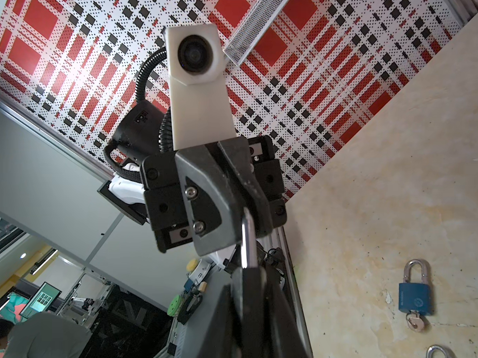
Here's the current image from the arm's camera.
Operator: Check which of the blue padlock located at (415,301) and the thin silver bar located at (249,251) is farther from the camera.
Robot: blue padlock
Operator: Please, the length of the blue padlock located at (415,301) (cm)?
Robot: 7.5
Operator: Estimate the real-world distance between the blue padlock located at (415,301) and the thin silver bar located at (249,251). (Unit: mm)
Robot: 347
